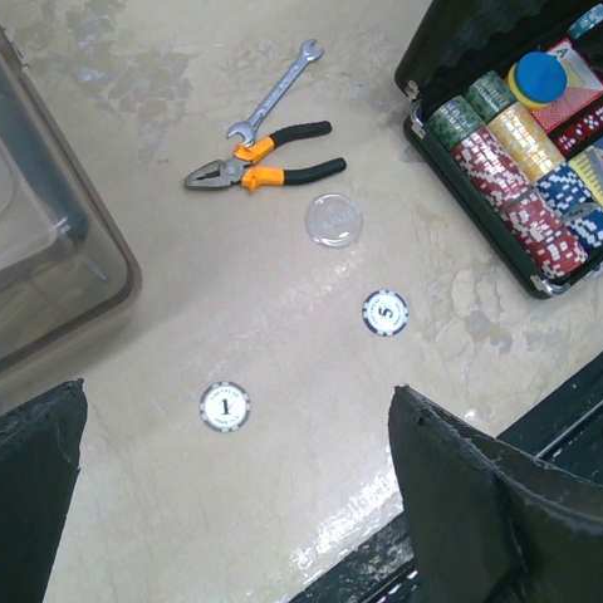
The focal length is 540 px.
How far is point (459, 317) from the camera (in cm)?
47.7
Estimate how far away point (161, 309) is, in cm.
44.4
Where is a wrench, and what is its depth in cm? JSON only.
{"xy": [312, 53], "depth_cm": 50.8}
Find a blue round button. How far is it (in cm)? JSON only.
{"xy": [538, 72], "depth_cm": 49.1}
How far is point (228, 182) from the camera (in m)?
0.462
